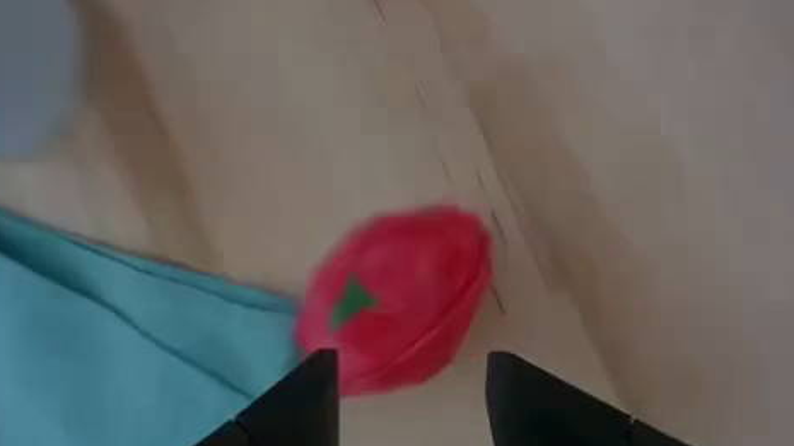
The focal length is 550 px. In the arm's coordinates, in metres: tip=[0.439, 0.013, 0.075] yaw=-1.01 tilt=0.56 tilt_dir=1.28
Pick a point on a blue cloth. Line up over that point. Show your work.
Blue cloth: at (53, 347)
Going straight down, the gripper lands at: (488, 353)
Gap right in the image ≈ -0.179 m
Gap up in the image ≈ 0.000 m
Image right, in the arm's axes = (cos(yaw), sin(yaw)) = (cos(-1.01), sin(-1.01)) = (0.532, -0.847)
Image up, in the arm's axes = (-sin(yaw), cos(yaw)) = (0.847, 0.532)
Move = gap right × image right + gap up × image up = -0.179 × (0.532, -0.847) + 0.000 × (0.847, 0.532) = (-0.095, 0.152) m
Target = tip + move = (0.439, 0.013) + (-0.095, 0.152) = (0.344, 0.165) m
Distance to move = √((-0.095)² + 0.152²) = 0.179 m
Already lined up (within 0.02 m)? 0.179 ≥ 0.02, so no
